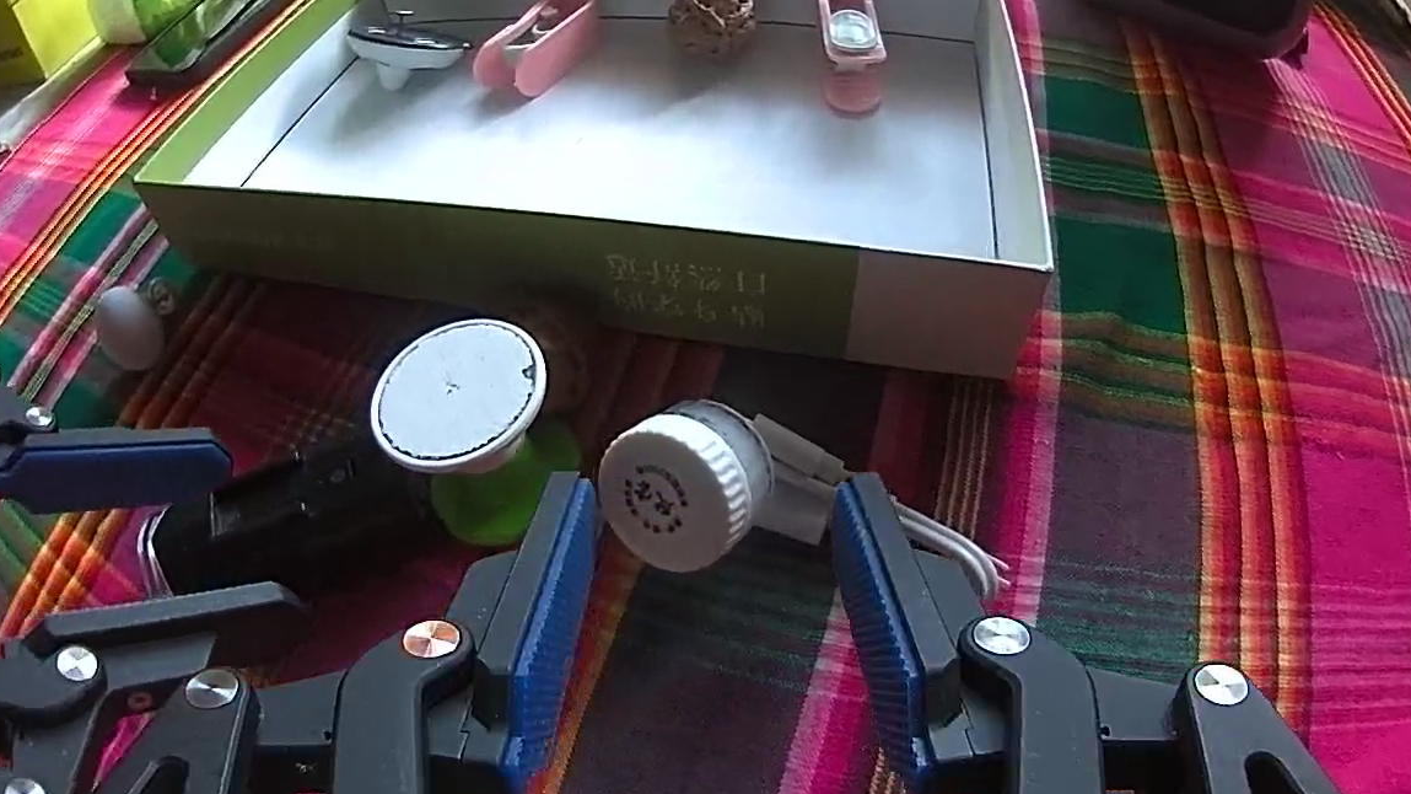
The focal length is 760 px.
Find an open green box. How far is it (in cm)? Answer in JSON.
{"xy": [517, 230], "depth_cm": 15.2}
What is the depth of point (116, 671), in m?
0.084
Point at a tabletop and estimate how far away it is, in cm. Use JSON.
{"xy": [1326, 339], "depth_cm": 15.5}
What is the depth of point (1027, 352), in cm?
16.2
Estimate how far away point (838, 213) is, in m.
0.194
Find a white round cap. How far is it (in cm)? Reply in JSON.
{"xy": [680, 486], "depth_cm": 12.2}
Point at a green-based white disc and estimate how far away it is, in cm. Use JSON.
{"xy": [462, 402], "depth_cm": 12.6}
